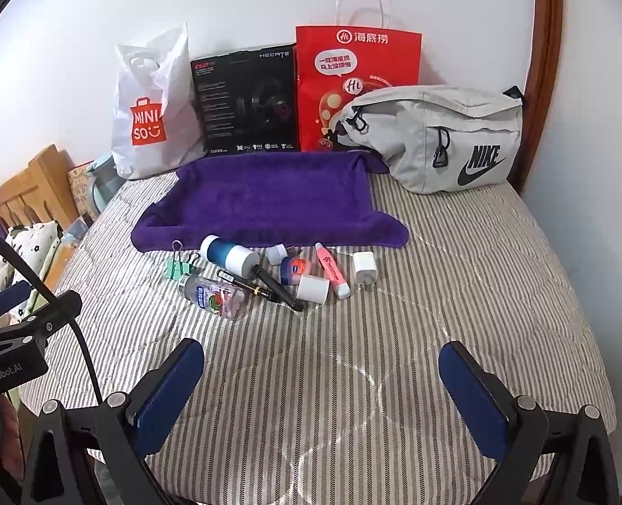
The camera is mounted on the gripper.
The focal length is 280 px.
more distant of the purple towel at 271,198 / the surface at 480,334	purple towel at 271,198
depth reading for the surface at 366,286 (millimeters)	320
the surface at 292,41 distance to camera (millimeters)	440
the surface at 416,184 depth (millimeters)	429
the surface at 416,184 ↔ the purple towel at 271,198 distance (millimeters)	244
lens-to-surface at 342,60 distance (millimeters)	395
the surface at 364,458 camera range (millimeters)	188
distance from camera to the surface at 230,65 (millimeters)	425
